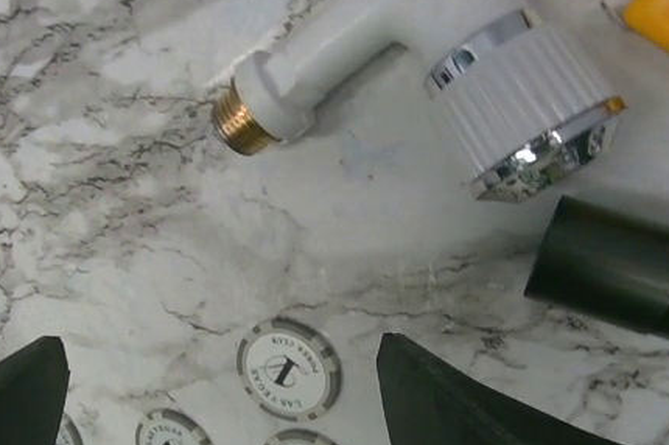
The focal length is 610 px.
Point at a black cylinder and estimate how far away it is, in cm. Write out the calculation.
Pixel: (624, 273)
Endpoints: (626, 326), (657, 224)
Size in the image = √((657 − 626)² + (326 − 224)²) = 107 px
Actual size ≈ 2.5 cm
Depth = focal length × actual size / size in the image = 610 × 2.5 / 107 = 14.3 cm
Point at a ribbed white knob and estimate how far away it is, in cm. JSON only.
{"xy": [518, 101], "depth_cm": 13.0}
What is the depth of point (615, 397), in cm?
17.4
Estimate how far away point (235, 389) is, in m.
0.24
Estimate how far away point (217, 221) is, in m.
0.22
